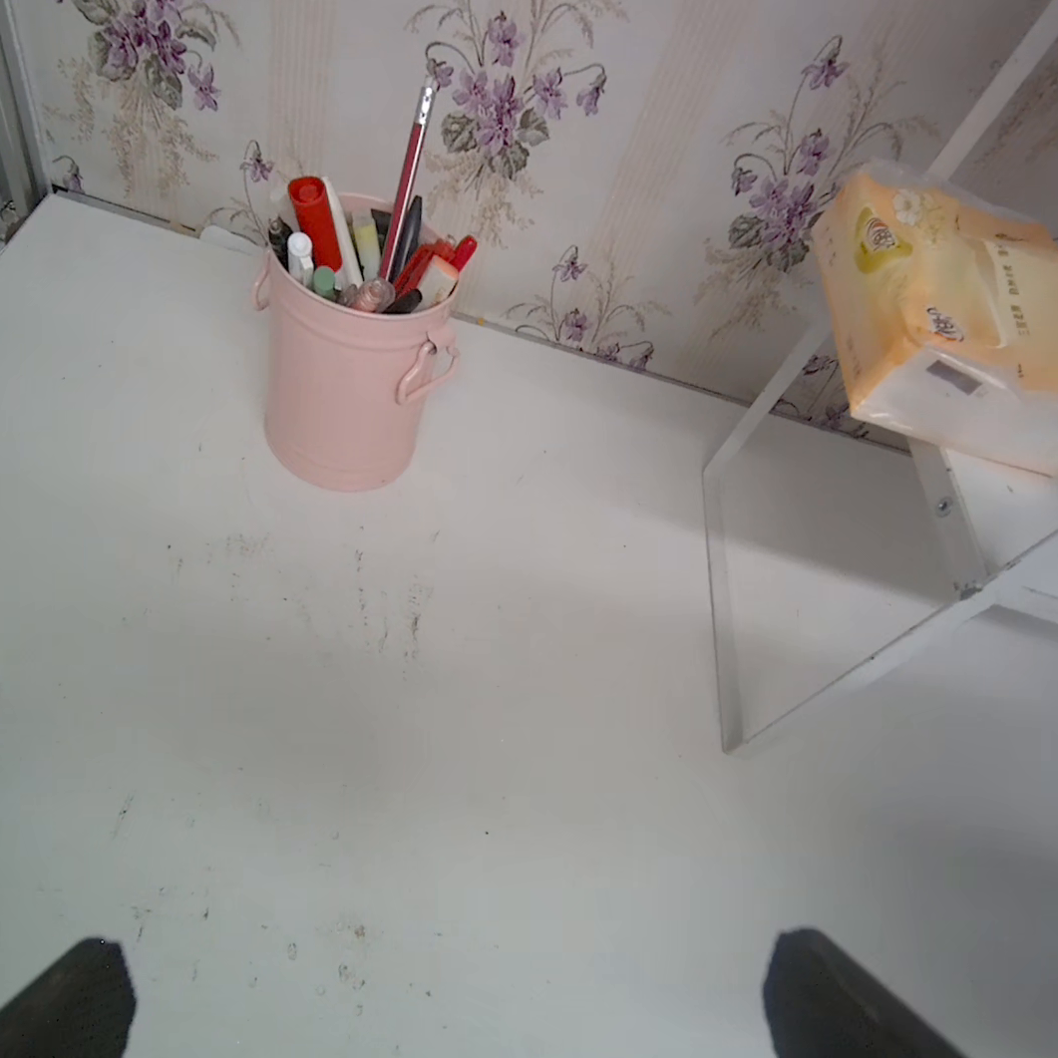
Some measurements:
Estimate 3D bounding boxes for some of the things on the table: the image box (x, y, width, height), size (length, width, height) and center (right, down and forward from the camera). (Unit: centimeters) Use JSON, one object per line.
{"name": "pink bucket", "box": [253, 251, 206, 241], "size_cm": [10.0, 3.6, 10.6], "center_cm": [-9.4, -6.0, 35.8]}

